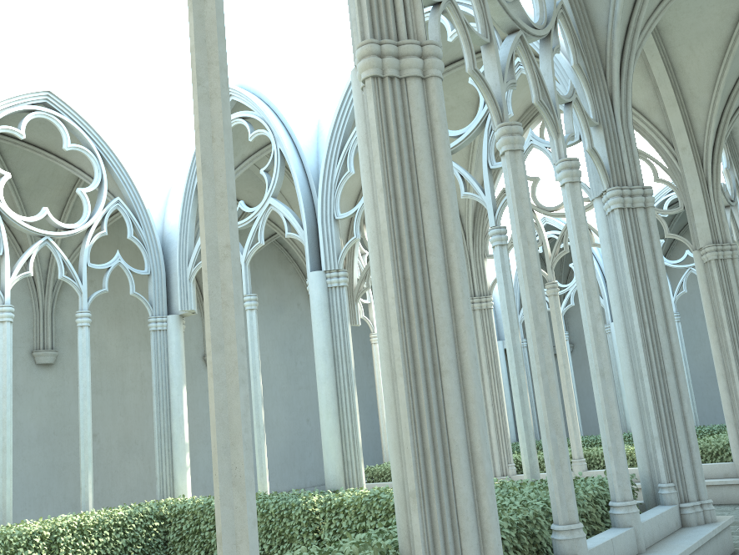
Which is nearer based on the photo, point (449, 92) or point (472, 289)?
point (449, 92)

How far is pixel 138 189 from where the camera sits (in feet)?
44.1

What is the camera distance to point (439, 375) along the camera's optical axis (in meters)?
4.34

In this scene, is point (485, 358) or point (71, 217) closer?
point (485, 358)

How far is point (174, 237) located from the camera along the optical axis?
13.9 m

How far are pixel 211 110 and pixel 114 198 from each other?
36.7 ft

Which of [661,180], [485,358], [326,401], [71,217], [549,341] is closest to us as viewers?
[549,341]

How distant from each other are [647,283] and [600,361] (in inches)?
70.5

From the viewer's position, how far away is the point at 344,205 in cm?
1671

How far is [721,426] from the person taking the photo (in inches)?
732

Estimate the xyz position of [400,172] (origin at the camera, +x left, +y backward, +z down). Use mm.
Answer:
(-194, -4583, -652)

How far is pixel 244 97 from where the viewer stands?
12.6 metres

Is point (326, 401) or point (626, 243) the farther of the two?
point (326, 401)

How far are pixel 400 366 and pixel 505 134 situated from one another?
9.02 feet

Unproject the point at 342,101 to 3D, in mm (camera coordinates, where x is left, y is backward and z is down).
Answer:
(409, -11203, -2664)

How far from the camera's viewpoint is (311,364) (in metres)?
22.6

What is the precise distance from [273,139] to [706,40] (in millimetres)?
7071

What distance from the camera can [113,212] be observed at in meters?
16.8

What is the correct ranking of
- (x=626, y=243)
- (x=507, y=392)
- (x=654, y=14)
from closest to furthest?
1. (x=626, y=243)
2. (x=654, y=14)
3. (x=507, y=392)

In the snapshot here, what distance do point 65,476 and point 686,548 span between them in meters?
13.2

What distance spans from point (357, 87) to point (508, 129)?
5.66 ft

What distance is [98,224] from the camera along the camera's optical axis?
16.7 m

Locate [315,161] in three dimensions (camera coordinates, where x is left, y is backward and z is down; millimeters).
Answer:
(874, -12049, -1886)
